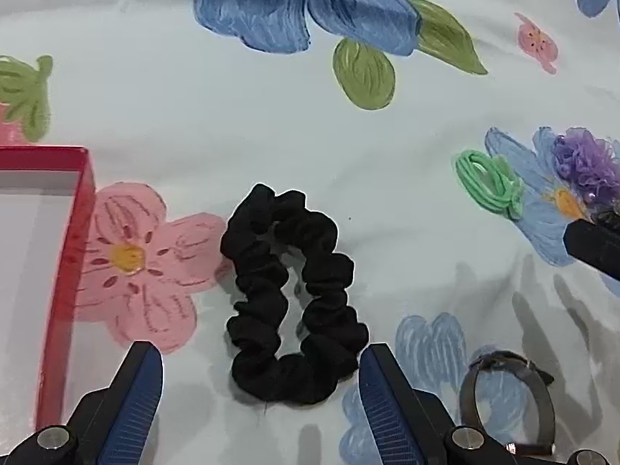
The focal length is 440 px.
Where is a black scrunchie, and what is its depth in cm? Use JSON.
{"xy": [298, 378], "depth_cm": 16.4}
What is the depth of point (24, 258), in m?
0.176
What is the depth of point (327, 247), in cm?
18.7
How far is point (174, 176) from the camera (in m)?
0.209
